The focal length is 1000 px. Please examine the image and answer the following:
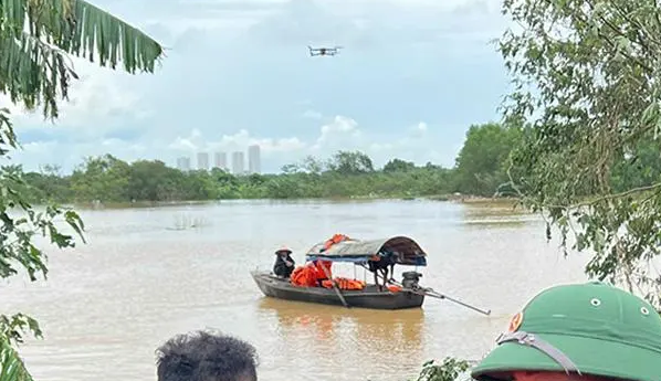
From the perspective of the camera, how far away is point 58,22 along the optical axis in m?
5.38

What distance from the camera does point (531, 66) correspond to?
1306 centimetres

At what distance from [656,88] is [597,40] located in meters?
2.68

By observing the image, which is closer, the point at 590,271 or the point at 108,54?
the point at 108,54

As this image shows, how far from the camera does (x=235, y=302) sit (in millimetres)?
26877

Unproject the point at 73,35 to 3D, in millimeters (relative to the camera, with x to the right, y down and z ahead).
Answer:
(-1443, -867, 5592)

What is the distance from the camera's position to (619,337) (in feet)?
5.76

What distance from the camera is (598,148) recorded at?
12.9m

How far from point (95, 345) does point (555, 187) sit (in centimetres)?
1083

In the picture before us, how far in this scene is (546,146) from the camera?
13.4 meters

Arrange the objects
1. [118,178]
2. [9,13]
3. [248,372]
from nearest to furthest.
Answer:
[248,372] < [9,13] < [118,178]

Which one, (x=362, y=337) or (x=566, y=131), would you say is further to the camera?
(x=362, y=337)

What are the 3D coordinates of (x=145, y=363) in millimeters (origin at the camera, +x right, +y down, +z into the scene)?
(-3412, 3197, 18263)

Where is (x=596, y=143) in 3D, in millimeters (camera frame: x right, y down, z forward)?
(3411, -608, 12885)

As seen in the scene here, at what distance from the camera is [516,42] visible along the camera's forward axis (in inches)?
515

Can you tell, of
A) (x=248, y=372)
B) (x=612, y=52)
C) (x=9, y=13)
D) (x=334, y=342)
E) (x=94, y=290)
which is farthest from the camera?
(x=94, y=290)

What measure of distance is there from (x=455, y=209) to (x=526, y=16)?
191 feet

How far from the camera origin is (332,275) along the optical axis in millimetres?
25733

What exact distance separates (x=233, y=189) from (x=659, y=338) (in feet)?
248

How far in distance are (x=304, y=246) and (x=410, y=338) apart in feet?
77.8

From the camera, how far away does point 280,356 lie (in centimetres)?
1943

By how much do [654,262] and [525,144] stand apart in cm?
242

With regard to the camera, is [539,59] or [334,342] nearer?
[539,59]
